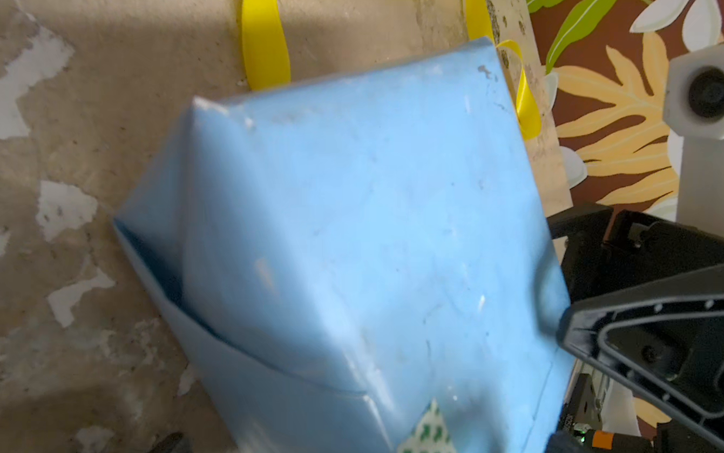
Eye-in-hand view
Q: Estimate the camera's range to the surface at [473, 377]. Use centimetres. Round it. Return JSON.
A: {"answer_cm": 9}
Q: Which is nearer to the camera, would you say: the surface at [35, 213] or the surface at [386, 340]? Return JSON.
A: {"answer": "surface at [386, 340]"}
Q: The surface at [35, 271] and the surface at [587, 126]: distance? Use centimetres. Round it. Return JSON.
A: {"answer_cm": 62}
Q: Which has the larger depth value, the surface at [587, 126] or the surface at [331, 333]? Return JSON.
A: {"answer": "surface at [587, 126]"}
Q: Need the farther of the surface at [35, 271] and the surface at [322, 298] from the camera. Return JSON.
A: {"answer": "surface at [35, 271]"}
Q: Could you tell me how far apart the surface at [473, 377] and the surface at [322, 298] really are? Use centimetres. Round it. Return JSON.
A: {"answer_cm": 5}
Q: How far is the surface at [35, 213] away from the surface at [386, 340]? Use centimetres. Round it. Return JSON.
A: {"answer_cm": 10}
